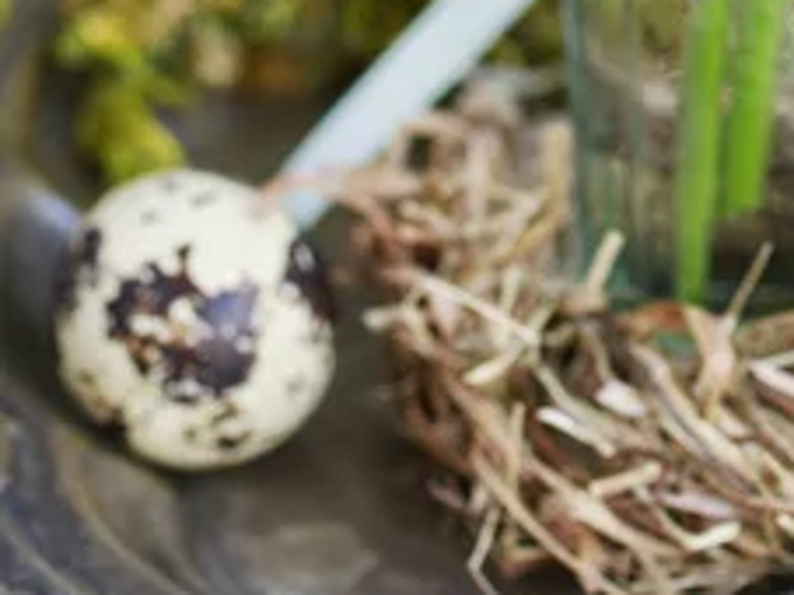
is the speckled quail egg at 194,320 over 20 mm wide
yes
